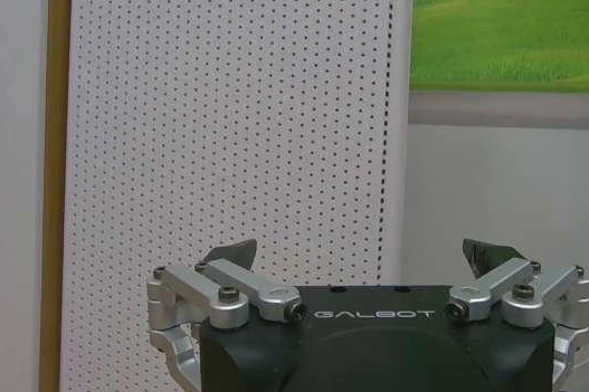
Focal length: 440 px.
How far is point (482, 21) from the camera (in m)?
1.046
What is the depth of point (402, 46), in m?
0.628
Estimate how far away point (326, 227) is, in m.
0.637
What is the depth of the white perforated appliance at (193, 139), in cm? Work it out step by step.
Physical span ≈ 53.1 cm
Opposite edges: (68, 137), (403, 144)
Span in pixels = √((403 - 68)² + (144 - 137)²) = 335 px
Distance = focal length × physical span / span in pixels = 440 × 53.1 / 335 = 69.7 cm
